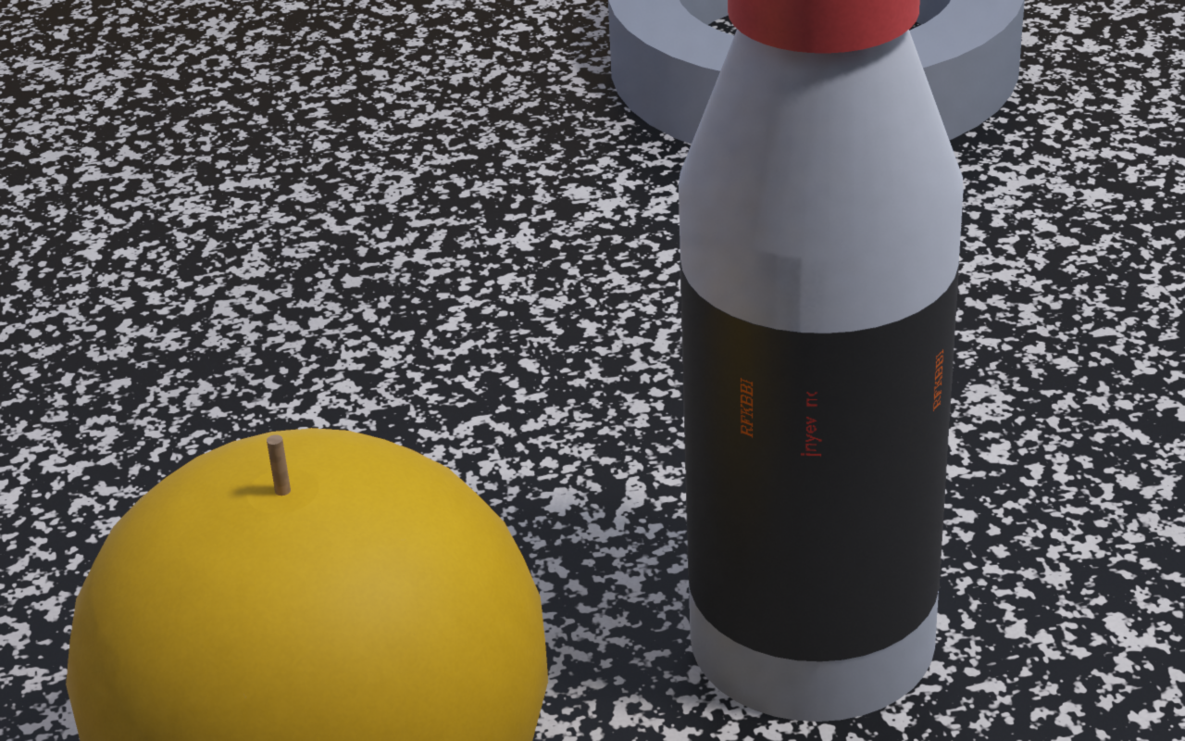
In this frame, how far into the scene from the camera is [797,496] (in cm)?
37.2

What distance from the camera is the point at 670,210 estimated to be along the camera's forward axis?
55.1 centimetres

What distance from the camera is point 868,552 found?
380 mm

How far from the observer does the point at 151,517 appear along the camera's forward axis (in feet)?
1.151

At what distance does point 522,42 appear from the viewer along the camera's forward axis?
63.0cm

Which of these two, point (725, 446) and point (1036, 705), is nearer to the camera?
point (725, 446)

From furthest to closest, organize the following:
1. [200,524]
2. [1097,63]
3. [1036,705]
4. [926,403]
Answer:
[1097,63] → [1036,705] → [926,403] → [200,524]

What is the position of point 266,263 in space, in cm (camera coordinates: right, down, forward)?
(-8.0, -2.6, 53.9)

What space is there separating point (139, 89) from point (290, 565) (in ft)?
1.026

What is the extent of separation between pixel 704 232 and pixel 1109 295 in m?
0.188

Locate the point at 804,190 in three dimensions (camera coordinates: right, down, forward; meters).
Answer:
(0.033, -0.028, 0.341)

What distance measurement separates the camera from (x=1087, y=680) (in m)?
0.408

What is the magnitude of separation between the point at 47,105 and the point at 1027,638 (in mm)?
329

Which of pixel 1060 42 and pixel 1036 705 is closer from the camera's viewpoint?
pixel 1036 705

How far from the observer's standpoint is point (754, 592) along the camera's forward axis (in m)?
0.388

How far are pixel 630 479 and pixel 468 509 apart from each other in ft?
0.360

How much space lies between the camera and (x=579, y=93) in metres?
0.603

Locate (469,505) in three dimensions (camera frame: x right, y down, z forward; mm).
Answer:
(-20, 22, 359)

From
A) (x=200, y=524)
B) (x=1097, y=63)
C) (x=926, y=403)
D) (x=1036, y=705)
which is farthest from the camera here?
(x=1097, y=63)

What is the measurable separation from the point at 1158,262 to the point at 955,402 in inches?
3.00

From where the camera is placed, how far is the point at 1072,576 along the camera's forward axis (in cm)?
43.2

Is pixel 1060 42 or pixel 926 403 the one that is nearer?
pixel 926 403
